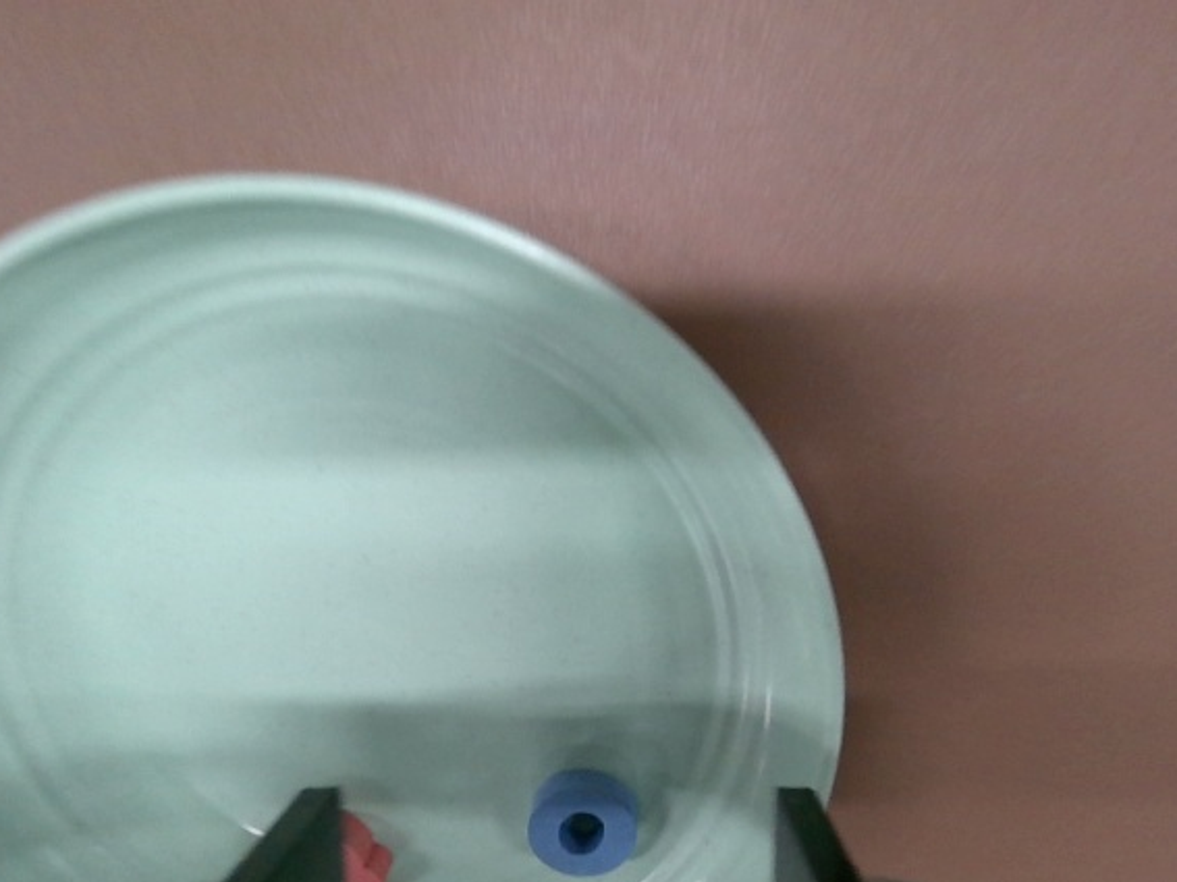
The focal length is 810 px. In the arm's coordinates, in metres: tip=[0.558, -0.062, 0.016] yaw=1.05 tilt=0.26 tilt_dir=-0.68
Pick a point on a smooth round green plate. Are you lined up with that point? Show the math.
Smooth round green plate: pixel (335, 488)
Spot straight below the gripper: (567, 756)
Gap right in the image: about -0.045 m
Gap up in the image: about 0.063 m
Image right, in the arm's axes = (cos(yaw), sin(yaw)) = (cos(1.05), sin(1.05)) = (0.498, 0.867)
Image up, in the arm's axes = (-sin(yaw), cos(yaw)) = (-0.867, 0.498)
Move = gap right * image right + gap up * image up = -0.045 * (0.498, 0.867) + 0.063 * (-0.867, 0.498) = (-0.077, -0.008) m
Target = tip + move = (0.558, -0.062) + (-0.077, -0.008) = (0.481, -0.070) m
Length of the move = sqrt((-0.077)^2 + (-0.008)^2) = 0.077 m
Lined up (within 0.02 m)? 0.077 >= 0.02, so no
